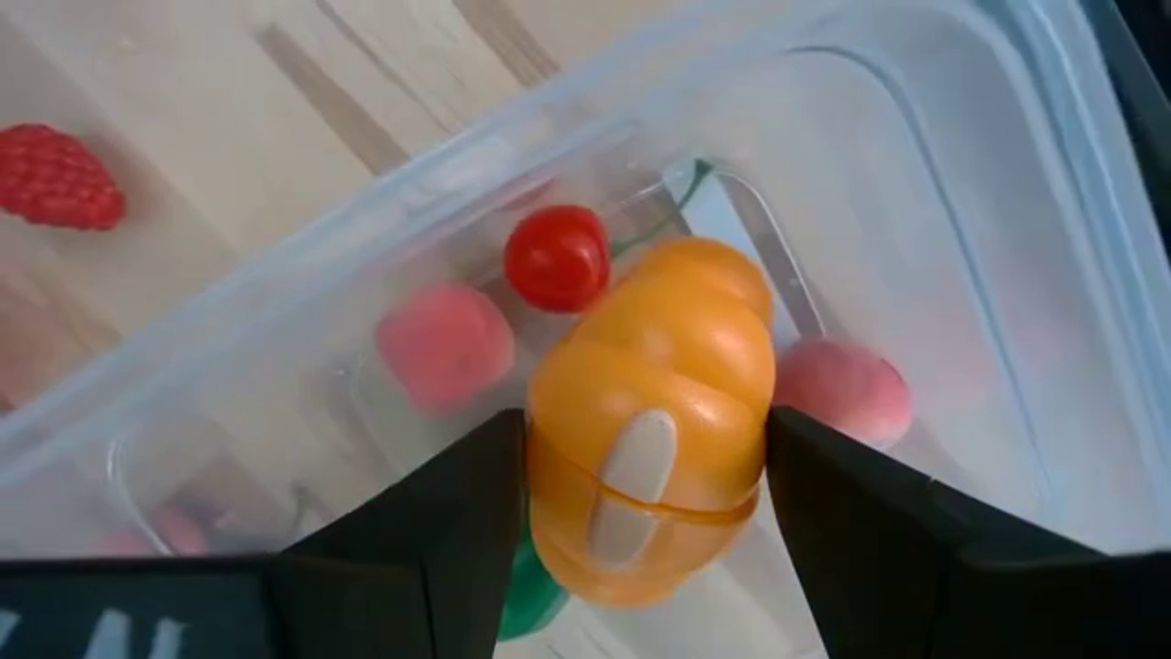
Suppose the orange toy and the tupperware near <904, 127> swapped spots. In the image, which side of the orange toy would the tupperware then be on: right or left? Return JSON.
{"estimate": "left"}
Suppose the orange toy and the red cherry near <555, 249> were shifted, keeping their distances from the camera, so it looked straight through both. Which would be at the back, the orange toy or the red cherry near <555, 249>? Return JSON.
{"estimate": "the red cherry"}
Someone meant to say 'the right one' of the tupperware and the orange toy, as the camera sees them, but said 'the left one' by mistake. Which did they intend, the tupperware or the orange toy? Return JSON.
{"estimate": "the tupperware"}
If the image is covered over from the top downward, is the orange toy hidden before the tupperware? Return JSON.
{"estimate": "no"}
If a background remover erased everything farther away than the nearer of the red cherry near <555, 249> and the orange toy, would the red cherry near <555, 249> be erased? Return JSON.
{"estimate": "yes"}
